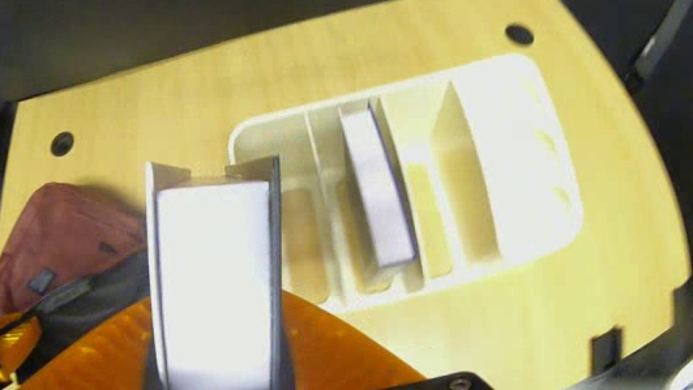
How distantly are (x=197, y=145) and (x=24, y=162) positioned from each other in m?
0.372

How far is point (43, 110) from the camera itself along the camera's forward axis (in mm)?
660

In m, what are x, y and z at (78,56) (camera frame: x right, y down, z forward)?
(-0.441, -0.259, 0.562)

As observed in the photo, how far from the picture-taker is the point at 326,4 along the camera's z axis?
62.0cm

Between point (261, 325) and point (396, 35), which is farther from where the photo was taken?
point (396, 35)

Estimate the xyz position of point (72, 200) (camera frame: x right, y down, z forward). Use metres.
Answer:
(-0.380, 0.022, 0.503)

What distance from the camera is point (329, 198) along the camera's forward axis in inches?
22.79

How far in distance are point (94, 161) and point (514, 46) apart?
2.543 ft

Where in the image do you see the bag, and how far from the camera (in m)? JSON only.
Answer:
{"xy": [56, 239], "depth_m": 0.492}

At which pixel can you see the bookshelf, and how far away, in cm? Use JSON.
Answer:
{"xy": [513, 148], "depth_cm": 43.6}

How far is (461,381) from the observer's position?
0.089 metres

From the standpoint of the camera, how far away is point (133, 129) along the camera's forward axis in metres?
0.643

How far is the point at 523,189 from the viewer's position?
428 millimetres

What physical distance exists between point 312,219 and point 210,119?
0.850 feet

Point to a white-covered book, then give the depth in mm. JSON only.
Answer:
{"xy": [213, 343], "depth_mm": 108}

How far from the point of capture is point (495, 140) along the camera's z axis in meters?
0.434

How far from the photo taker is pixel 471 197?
1.592 feet

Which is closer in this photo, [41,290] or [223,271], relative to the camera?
[223,271]

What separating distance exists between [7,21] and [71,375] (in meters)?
0.619

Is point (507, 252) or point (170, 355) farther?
point (507, 252)
